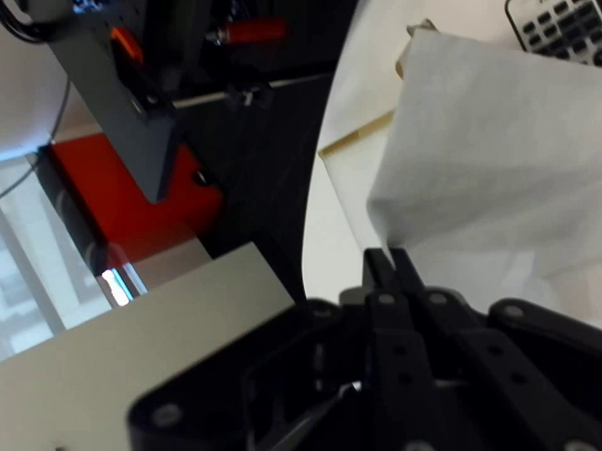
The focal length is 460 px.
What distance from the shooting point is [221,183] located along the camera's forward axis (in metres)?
2.17

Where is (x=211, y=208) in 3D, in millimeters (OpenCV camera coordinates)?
(-426, -82, 2177)

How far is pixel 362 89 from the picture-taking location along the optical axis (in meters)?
0.44

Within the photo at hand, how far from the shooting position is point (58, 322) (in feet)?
6.64

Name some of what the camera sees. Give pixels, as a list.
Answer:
- white napkin [509, 143]

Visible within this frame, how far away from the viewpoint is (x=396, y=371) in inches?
3.57

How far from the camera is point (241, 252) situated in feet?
6.39

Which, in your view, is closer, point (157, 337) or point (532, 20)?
point (532, 20)

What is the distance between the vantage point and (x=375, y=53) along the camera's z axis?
413 mm

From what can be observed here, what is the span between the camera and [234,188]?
2097mm

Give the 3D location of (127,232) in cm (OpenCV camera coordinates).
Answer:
(-72.3, 3.0, 191.5)

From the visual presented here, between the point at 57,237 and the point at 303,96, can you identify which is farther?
the point at 57,237

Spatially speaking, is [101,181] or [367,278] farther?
[101,181]

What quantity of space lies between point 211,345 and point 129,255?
67.5cm

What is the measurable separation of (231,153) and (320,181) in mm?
1545

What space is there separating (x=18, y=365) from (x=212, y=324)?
616 millimetres

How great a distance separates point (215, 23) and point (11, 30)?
308mm

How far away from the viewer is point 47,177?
2.02 meters
